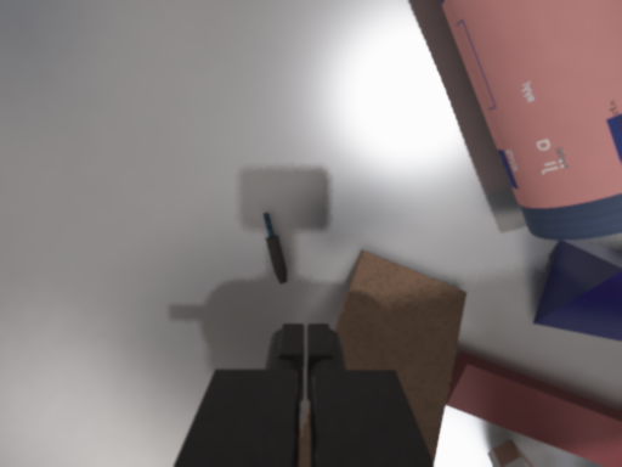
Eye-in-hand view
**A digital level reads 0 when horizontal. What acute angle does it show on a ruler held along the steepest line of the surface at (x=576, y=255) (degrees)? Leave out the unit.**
90

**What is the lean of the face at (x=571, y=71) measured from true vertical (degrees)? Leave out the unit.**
70

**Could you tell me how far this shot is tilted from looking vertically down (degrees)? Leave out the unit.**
14

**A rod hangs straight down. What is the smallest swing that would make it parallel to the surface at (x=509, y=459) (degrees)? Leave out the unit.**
0

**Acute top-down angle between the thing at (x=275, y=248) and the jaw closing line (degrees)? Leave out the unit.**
76

